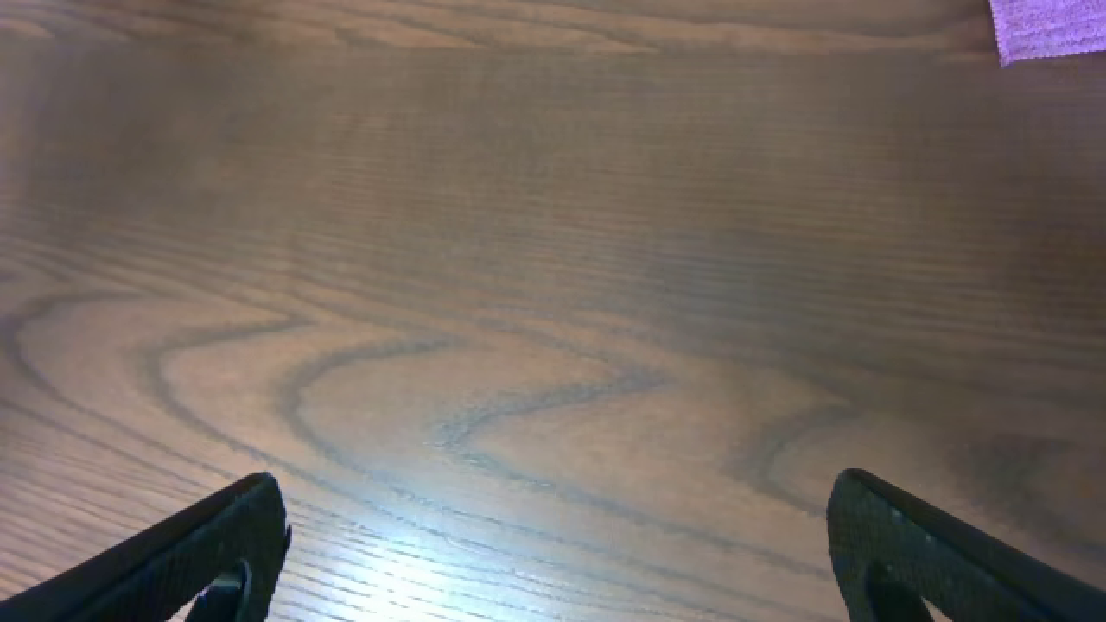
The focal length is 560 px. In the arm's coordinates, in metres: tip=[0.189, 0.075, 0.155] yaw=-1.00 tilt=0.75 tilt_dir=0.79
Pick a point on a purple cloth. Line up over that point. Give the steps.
Purple cloth: at (1046, 28)
Where the gripper would land: (622, 493)
Gap right in the picture ≈ 0.202 m
Gap up in the picture ≈ 0.205 m
Picture right, in the arm's axes = (cos(yaw), sin(yaw)) = (cos(-1.00), sin(-1.00)) = (0.540, -0.841)
Picture up, in the arm's axes = (-sin(yaw), cos(yaw)) = (0.841, 0.540)
Move = gap right × picture right + gap up × picture up = 0.202 × (0.540, -0.841) + 0.205 × (0.841, 0.540) = (0.281, -0.059) m
Target = tip + move = (0.189, 0.075) + (0.281, -0.059) = (0.470, 0.016) m
Length of the move = √(0.281² + (-0.059)²) = 0.287 m
Already lined up (within 0.02 m)? 0.287 ≥ 0.02, so no
